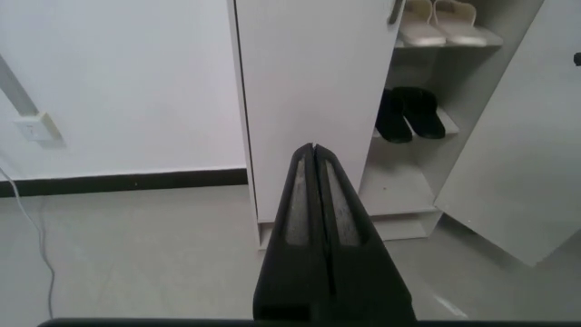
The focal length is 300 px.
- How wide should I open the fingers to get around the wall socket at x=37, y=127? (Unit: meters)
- The physical width of the wall socket at x=37, y=127 comes out to 0.093 meters.
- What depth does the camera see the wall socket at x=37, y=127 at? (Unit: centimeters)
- Relative to the camera, the wall socket at x=37, y=127 sits at a depth of 82.0 centimeters.
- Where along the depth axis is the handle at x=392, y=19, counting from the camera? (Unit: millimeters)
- The distance between the lens and the handle at x=392, y=19 is 450 millimeters.
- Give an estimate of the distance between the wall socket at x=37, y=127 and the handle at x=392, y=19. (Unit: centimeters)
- The wall socket at x=37, y=127 and the handle at x=392, y=19 are 94.5 centimeters apart.
